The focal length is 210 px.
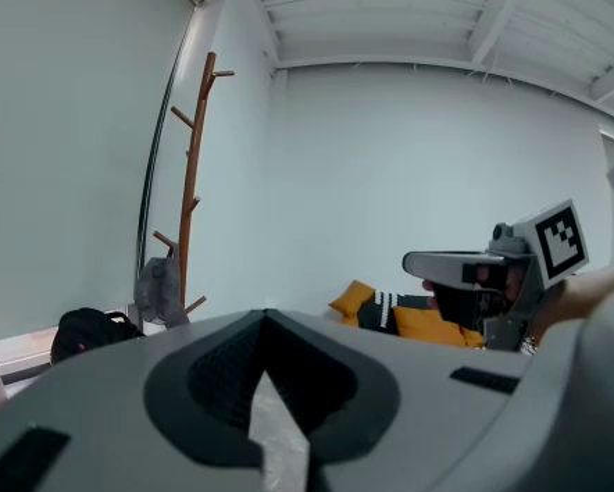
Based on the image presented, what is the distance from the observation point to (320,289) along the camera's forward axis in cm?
179.8

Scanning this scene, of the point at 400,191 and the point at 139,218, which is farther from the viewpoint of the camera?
the point at 400,191

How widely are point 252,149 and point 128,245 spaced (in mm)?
1127

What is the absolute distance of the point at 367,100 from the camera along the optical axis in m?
1.612

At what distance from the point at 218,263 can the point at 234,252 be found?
0.639 feet

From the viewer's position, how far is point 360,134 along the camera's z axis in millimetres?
1652

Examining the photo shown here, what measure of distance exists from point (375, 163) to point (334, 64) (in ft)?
3.546

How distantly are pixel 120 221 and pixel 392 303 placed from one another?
6.137 ft

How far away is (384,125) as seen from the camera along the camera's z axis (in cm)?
162.1

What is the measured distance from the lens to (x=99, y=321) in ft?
1.800

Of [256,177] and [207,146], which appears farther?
[256,177]

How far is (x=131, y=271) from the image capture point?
2.711 ft

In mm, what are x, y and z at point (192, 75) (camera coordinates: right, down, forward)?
(-554, -866, 742)

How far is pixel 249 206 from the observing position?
168.8cm

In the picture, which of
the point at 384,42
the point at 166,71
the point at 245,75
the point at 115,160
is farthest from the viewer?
the point at 384,42

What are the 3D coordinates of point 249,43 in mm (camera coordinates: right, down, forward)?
(-359, -1499, 1084)

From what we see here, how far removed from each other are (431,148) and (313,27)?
1469mm

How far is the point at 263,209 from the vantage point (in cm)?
180.0

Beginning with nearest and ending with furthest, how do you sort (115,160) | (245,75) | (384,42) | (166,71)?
(115,160) → (166,71) → (245,75) → (384,42)

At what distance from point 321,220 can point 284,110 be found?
1.083m

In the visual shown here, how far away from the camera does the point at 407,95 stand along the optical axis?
1.568 meters

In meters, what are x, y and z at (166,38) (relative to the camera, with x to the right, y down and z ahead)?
(-0.695, -1.091, 0.607)

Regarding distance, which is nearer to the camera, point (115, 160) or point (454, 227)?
point (115, 160)
